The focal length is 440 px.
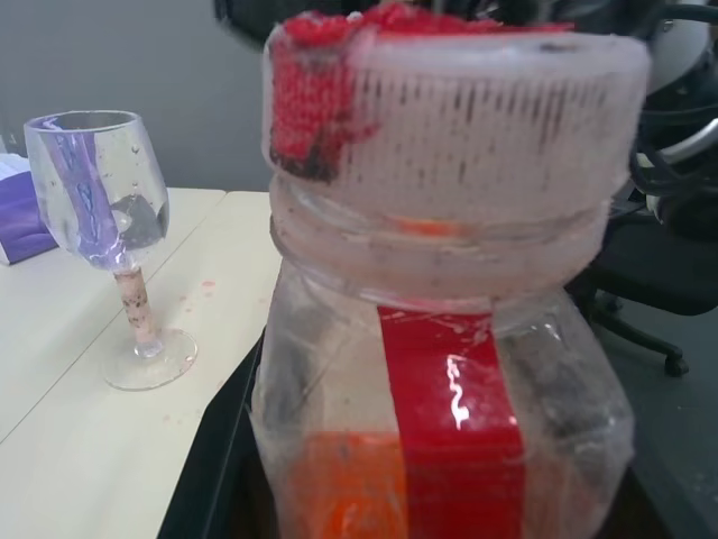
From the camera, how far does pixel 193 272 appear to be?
17.73 inches

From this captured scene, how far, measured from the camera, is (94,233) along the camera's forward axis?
0.253 metres

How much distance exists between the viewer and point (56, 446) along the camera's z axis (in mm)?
276

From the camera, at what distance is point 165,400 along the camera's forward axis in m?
0.309

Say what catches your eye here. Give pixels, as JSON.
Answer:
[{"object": "wine glass", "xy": [107, 230]}, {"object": "red label strip", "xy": [449, 417]}]

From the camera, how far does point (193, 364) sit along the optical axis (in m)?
0.338

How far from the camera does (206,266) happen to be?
46.2 centimetres

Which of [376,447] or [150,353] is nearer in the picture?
[376,447]

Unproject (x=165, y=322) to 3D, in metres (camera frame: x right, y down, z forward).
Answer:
(-0.167, 0.042, 0.380)

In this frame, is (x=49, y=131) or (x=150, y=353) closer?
(x=49, y=131)

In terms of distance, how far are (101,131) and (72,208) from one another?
45 mm

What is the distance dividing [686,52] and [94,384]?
0.418 metres

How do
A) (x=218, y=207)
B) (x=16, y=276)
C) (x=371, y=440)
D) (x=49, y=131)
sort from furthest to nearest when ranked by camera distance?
(x=218, y=207)
(x=16, y=276)
(x=49, y=131)
(x=371, y=440)

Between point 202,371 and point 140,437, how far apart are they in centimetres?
6.3

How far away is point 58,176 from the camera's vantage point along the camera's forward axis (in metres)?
0.235

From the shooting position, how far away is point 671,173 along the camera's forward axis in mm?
256

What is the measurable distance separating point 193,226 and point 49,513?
35.8 centimetres

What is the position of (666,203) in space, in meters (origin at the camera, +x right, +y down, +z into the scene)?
(0.194, -0.044, 0.276)
